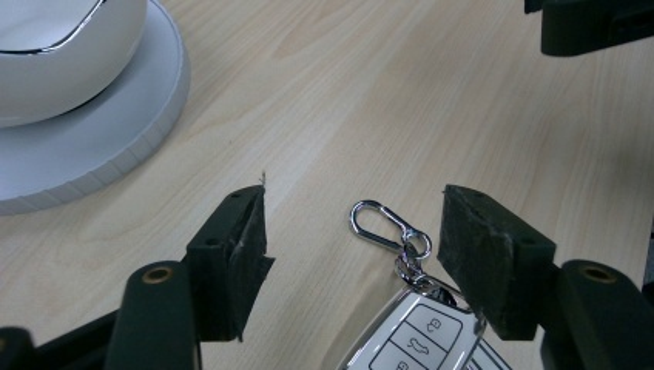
### Measure how far the silver carabiner clip @ (x=378, y=224) and the fob @ (x=406, y=338) are from each other. Roughly is fine.
approx. 61 millimeters

### Please compute the straight-line distance between the surface at (x=5, y=198) and the surface at (x=424, y=353). Roughly is fine.
approx. 198 millimeters

### Is the fob @ (x=406, y=338) more than 90 millimeters from where the picture was taken?
yes

### Where along the depth axis is the silver carabiner clip @ (x=378, y=224), counting from the camera? Roughly is fine.
approx. 181 millimeters

### How far from the camera would you say the surface at (x=117, y=148) is? Roughly is fine.
approx. 170 millimeters

